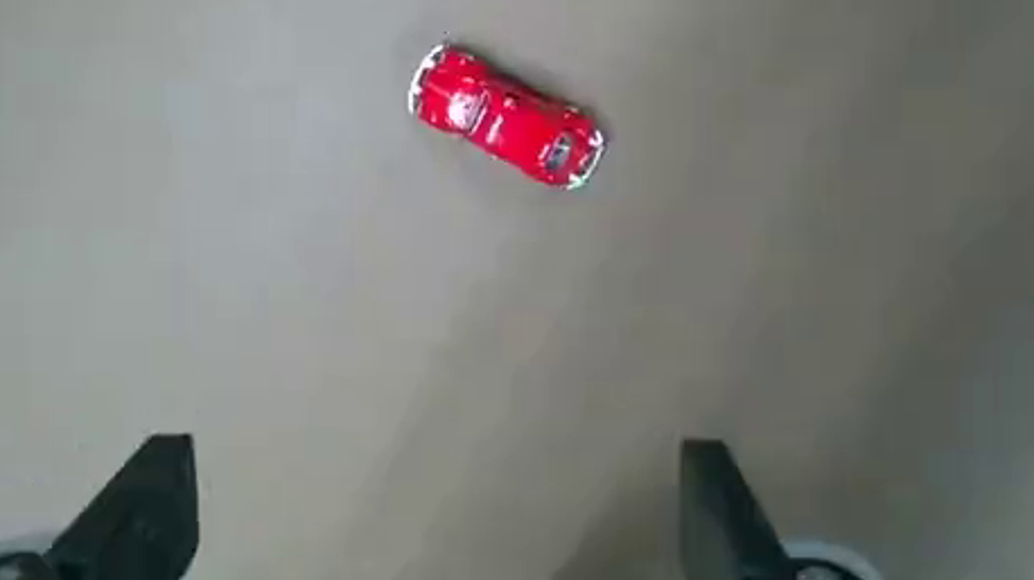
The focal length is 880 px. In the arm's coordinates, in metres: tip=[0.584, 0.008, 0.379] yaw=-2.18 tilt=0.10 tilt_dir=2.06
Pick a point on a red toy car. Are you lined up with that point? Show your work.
Red toy car: pixel (542, 136)
Where the gripper would land: (511, 132)
Error right in the picture ≈ 0.018 m
Error up in the picture ≈ -0.002 m
Picture right, in the arm's axes = (cos(yaw), sin(yaw)) = (cos(-2.18), sin(-2.18)) = (-0.572, -0.820)
Picture up, in the arm's axes = (-sin(yaw), cos(yaw)) = (0.820, -0.572)
Move = error right × picture right + error up × picture up = 0.018 × (-0.572, -0.820) + (-0.002) × (0.820, -0.572) = (-0.012, -0.014) m
Goal = tip + move = (0.584, 0.008) + (-0.012, -0.014) = (0.572, -0.006) m
Distance to move = √((-0.012)² + (-0.014)²) = 0.018 m
Lined up (within 0.02 m)? 0.018 < 0.02, so yes
